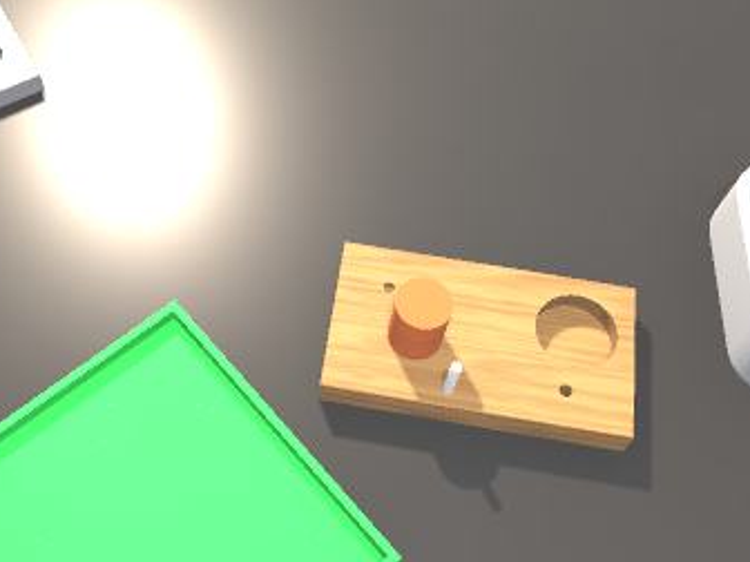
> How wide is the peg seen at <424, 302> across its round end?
23 millimeters.
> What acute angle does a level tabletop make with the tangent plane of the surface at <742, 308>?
90 deg.
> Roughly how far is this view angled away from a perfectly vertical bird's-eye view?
29 deg.
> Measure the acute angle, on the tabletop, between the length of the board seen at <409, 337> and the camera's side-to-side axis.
8 deg.
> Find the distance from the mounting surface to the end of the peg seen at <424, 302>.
29 millimeters.
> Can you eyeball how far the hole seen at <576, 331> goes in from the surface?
10 millimeters.
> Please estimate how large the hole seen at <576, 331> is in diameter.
35 millimeters.
